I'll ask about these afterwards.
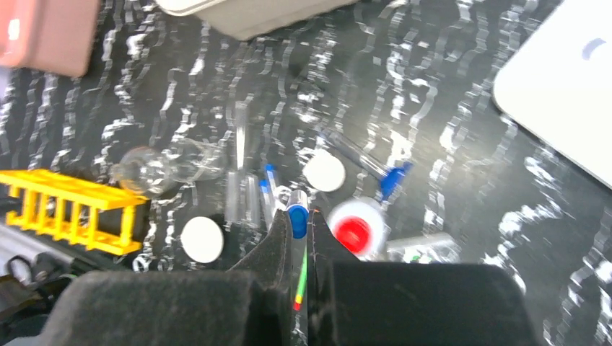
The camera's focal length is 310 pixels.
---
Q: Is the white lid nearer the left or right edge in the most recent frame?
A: left
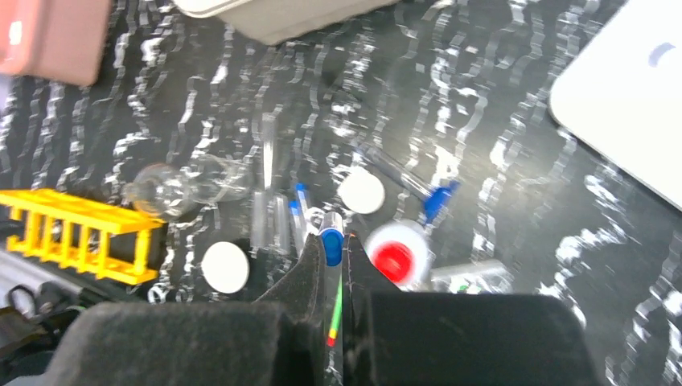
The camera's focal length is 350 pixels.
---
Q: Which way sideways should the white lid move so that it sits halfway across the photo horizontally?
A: right
